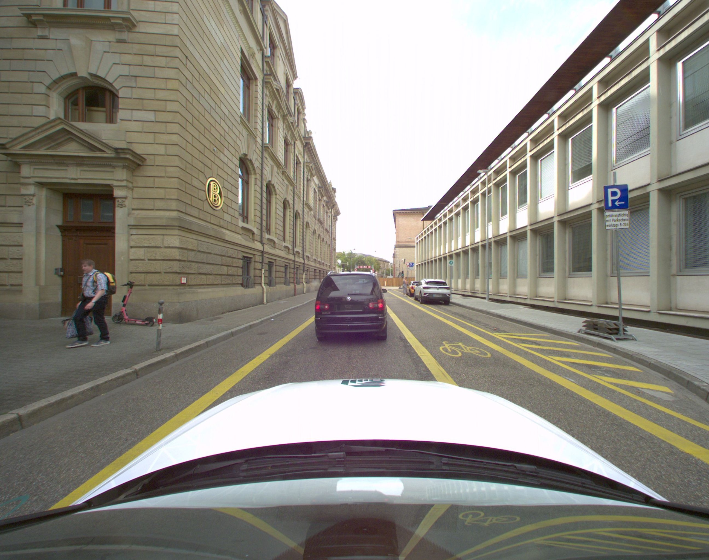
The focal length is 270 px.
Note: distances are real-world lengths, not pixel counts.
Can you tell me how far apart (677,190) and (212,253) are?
1486 centimetres

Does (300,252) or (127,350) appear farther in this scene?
(300,252)

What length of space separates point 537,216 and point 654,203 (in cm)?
583

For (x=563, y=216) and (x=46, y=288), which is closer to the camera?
(x=46, y=288)

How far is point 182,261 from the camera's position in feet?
28.0

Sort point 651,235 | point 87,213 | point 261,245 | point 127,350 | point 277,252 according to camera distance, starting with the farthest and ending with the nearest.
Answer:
point 277,252 > point 261,245 > point 87,213 > point 651,235 > point 127,350

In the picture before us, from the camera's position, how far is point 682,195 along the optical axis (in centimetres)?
724

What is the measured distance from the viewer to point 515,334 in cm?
759

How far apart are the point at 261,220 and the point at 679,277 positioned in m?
16.8

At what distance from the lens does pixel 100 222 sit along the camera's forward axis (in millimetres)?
8653

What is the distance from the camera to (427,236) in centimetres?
3691

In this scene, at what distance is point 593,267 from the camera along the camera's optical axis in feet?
31.8

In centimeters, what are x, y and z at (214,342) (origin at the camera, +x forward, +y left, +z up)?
(672, 367, -161)

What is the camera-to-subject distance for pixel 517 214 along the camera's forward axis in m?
15.3

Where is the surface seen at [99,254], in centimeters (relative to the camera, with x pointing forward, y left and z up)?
(864, 846, 76)

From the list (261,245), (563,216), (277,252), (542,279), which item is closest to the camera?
(563,216)

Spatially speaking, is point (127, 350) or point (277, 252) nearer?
point (127, 350)

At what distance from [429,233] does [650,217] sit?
2857 cm

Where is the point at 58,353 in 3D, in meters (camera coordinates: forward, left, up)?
(4.90, 5.56, -1.37)

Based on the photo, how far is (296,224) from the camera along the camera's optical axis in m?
24.9

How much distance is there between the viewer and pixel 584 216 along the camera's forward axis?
10.5 m

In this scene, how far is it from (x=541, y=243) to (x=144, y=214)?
648 inches

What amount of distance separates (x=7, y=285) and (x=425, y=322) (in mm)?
13085
